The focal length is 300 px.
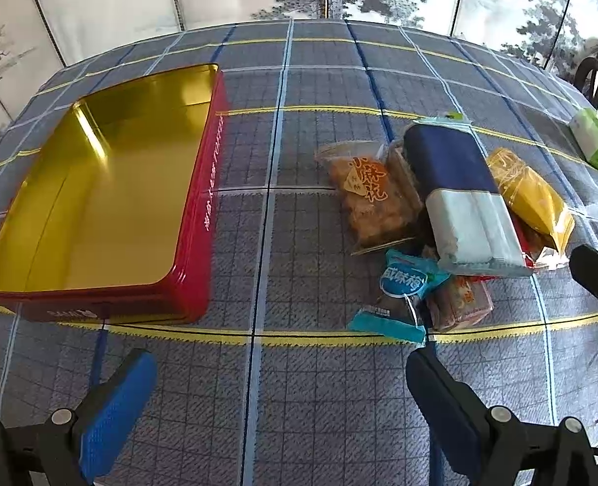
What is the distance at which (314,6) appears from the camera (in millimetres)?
756

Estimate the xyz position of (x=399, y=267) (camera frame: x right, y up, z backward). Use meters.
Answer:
(0.056, -0.013, -0.162)

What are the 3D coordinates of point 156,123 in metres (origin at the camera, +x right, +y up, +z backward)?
(-0.146, 0.128, -0.276)

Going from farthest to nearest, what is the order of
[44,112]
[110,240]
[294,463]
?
[44,112]
[110,240]
[294,463]

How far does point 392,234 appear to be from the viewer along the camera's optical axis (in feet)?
0.60

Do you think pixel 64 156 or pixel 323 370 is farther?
pixel 64 156

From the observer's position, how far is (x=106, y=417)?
0.06 meters

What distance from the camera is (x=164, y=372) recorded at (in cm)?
15.1

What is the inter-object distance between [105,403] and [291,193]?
0.18 m

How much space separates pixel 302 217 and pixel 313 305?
0.06 meters

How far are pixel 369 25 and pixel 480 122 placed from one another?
0.32 metres

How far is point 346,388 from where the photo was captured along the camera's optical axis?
14.7cm

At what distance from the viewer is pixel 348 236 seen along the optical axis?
0.20 meters

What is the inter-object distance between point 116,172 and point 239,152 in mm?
118

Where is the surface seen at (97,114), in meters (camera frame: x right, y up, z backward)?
(-0.222, 0.150, -0.264)

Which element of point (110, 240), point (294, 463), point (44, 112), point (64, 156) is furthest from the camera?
point (44, 112)

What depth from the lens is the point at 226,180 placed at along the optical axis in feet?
0.75

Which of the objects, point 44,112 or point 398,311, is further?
point 44,112

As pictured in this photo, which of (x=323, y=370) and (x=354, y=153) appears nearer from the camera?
(x=323, y=370)

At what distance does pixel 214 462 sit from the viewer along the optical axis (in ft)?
0.41

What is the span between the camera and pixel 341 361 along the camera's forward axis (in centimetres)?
15.6

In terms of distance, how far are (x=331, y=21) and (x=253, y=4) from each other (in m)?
0.52

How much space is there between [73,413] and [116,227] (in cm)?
18.1
